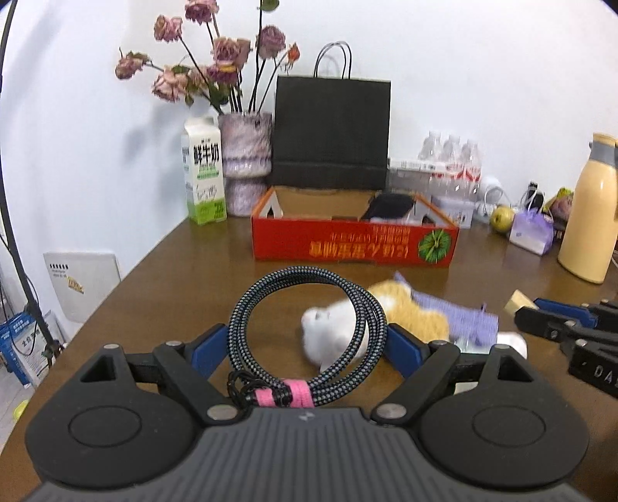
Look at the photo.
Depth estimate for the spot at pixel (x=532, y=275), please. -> 41.9 cm, roughly.
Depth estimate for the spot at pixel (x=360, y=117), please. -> 56.4 cm, roughly.
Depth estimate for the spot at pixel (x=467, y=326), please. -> 25.8 cm, roughly.
